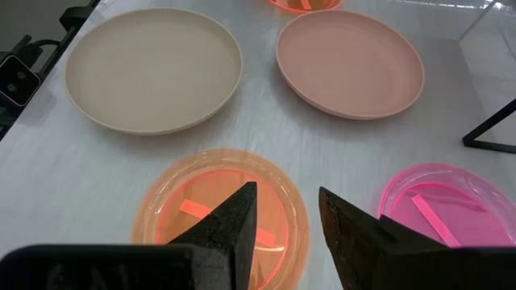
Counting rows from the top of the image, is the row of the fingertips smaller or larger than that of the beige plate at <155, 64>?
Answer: larger
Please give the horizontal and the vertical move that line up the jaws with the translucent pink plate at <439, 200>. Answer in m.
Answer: 0.18 m to the right, 0.09 m down
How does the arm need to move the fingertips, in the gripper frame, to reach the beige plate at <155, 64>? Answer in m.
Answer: 0.14 m to the left, 0.04 m up, 0.24 m forward
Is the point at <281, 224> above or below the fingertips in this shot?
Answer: below
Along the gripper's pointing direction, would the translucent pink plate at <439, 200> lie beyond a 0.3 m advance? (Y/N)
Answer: N
